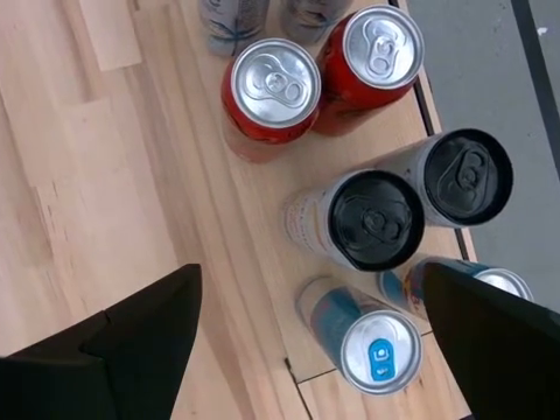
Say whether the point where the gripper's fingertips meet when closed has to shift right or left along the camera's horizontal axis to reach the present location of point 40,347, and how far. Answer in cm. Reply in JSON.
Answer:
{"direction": "left", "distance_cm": 5.0}

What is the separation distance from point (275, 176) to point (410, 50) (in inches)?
6.22

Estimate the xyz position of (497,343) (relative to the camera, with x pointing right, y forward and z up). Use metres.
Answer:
(0.043, 0.075, -0.027)

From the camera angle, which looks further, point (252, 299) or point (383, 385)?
point (252, 299)

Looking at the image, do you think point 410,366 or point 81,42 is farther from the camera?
point 81,42

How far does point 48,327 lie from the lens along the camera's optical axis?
36.0 centimetres

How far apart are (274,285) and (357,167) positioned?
0.136 meters

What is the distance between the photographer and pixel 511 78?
1.385 m

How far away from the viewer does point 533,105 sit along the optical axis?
4.584ft

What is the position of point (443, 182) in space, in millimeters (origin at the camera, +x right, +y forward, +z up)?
(93, 213, 15)

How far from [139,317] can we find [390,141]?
0.340 metres

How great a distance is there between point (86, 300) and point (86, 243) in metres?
0.056

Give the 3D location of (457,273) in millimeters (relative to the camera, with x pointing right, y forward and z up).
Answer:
(46, 96, -16)

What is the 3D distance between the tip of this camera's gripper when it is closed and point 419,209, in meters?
0.120

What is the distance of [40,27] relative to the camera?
36.3cm

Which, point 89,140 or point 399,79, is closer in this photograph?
point 399,79

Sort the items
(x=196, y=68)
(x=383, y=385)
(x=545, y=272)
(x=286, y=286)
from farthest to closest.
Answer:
1. (x=545, y=272)
2. (x=196, y=68)
3. (x=286, y=286)
4. (x=383, y=385)

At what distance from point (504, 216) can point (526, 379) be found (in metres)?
1.516

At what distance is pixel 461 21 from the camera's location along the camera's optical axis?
1356mm

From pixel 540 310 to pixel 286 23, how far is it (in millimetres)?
312

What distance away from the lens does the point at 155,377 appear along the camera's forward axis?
76 millimetres

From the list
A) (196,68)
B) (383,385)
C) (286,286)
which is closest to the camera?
(383,385)

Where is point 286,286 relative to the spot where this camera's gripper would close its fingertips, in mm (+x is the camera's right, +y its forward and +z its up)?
(-5, 244, -52)

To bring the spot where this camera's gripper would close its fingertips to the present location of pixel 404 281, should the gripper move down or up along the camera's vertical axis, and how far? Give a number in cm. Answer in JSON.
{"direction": "down", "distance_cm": 3.9}

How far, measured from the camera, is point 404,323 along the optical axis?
23.0 centimetres

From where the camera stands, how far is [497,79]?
1375 millimetres

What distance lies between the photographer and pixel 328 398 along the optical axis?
403mm
